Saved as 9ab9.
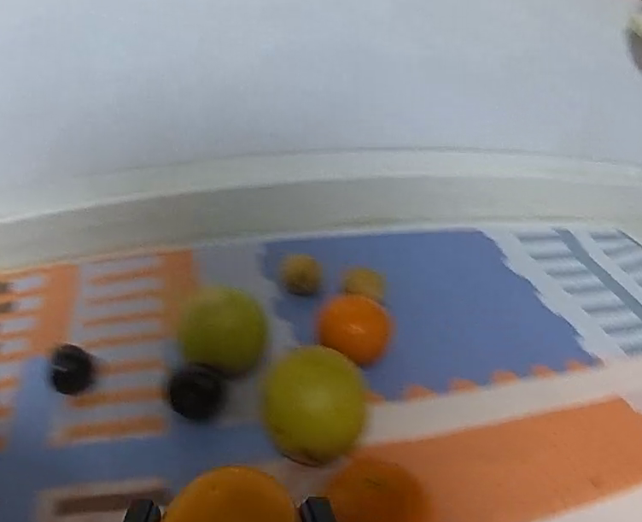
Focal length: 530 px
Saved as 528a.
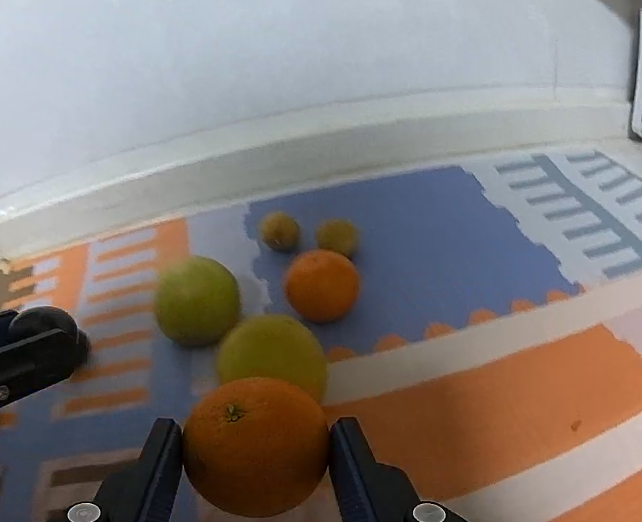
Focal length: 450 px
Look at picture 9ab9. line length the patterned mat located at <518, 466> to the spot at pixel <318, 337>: 12.4 cm
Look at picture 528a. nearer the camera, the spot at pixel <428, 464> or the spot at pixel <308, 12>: the spot at pixel <428, 464>
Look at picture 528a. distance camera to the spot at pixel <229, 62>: 32.8 cm
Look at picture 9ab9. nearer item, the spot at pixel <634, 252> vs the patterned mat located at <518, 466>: the patterned mat located at <518, 466>
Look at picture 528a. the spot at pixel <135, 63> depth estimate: 30.6 cm
